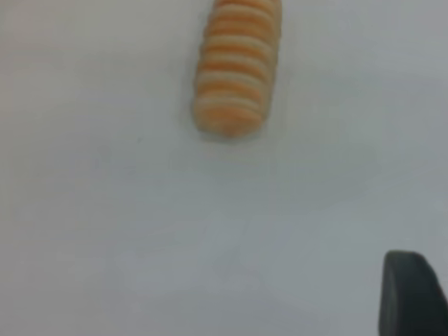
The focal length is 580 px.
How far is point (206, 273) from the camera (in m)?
0.420
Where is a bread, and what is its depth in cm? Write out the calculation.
Pixel: (238, 53)
Edges: (200, 51), (275, 64)
Apparent size = sqrt((275 - 200)**2 + (64 - 51)**2) = 76 px
Actual size ~ 6.1 cm
Distance = focal length * actual size / apparent size = 580 * 6.1 / 76 = 46.6 cm
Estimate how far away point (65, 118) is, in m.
0.463
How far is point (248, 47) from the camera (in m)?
0.463
